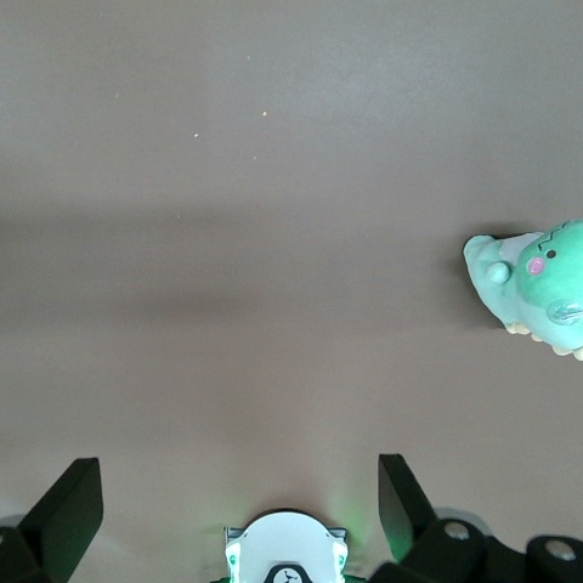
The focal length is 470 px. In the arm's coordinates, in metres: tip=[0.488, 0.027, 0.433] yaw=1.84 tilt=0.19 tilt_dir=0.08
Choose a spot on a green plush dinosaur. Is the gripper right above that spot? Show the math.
Green plush dinosaur: pixel (554, 286)
Where the gripper would land: (270, 237)
Gap right in the image: about 0.261 m
Gap up in the image: about -0.016 m
Image right, in the arm's axes = (cos(yaw), sin(yaw)) = (cos(1.84), sin(1.84)) = (-0.266, 0.964)
Image up, in the arm's axes = (-sin(yaw), cos(yaw)) = (-0.964, -0.266)
Move = gap right * image right + gap up * image up = 0.261 * (-0.266, 0.964) + (-0.016) * (-0.964, -0.266) = (-0.054, 0.256) m
New position = tip + move = (0.488, 0.027) + (-0.054, 0.256) = (0.434, 0.283) m
Distance to move = sqrt((-0.054)^2 + 0.256^2) = 0.262 m
Lined up (within 0.02 m)? 0.262 >= 0.02, so no
